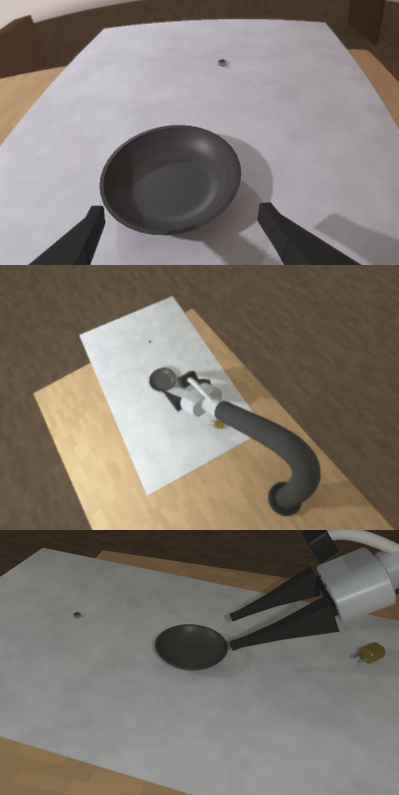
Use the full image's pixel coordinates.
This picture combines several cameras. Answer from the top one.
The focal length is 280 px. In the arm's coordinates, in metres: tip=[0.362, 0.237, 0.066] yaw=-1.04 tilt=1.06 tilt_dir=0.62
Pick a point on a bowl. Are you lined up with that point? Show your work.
Bowl: pixel (170, 179)
Going straight down, the gripper lands at: (189, 249)
Error right in the image ≈ -0.011 m
Error up in the image ≈ 0.055 m
Image right, in the arm's axes = (cos(yaw), sin(yaw)) = (cos(-1.04), sin(-1.04)) = (0.506, -0.862)
Image up, in the arm's axes = (-sin(yaw), cos(yaw)) = (0.862, 0.506)
Move = error right × image right + error up × image up = -0.011 × (0.506, -0.862) + 0.055 × (0.862, 0.506) = (0.042, 0.037) m
Goal = tip + move = (0.362, 0.237) + (0.042, 0.037) = (0.404, 0.274) m
Distance to move = √(0.042² + 0.037²) = 0.056 m
Lined up (within 0.02 m)? 0.056 ≥ 0.02, so no
